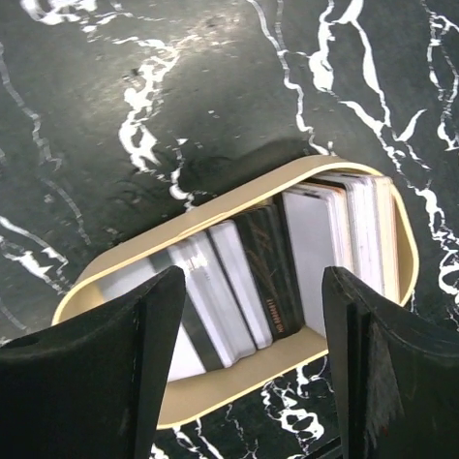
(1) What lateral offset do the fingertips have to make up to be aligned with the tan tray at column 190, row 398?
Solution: Left by 1.6 inches
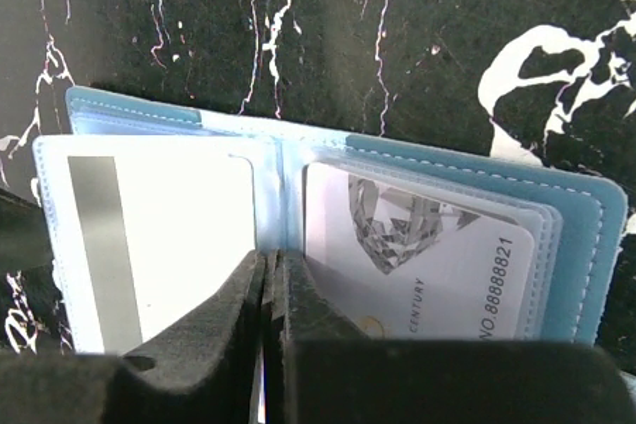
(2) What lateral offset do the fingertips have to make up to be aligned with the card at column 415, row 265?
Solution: Right by 1.3 inches
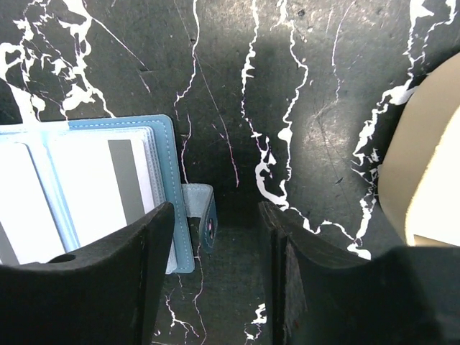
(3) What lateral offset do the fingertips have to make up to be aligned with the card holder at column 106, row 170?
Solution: Left by 2.4 inches
